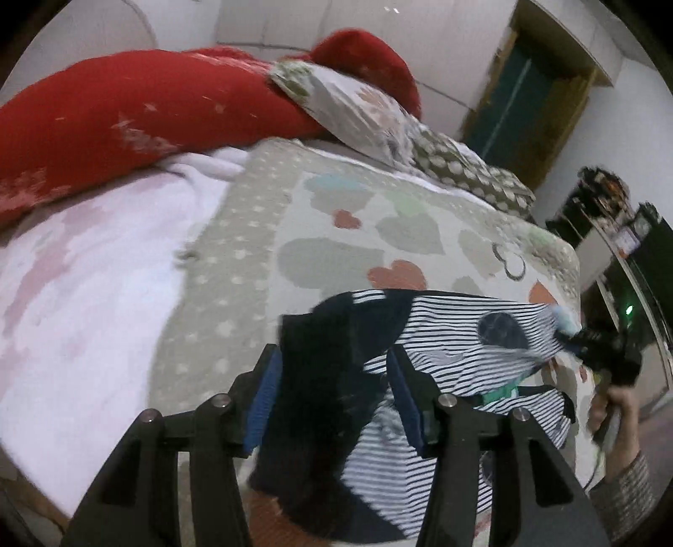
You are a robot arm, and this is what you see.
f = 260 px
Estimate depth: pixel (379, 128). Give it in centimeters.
51.1 centimeters

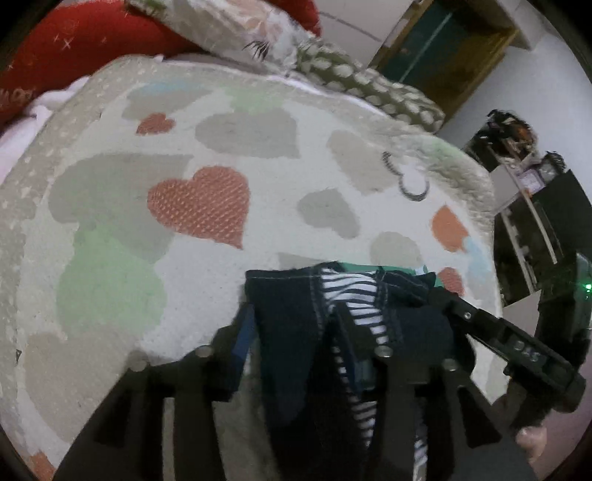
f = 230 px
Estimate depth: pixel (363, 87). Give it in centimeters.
40.9 centimeters

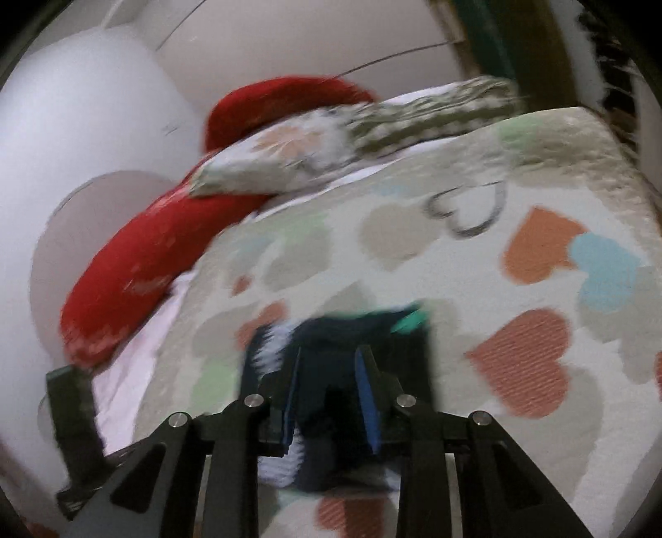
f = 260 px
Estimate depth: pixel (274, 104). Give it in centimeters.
56.6 centimeters

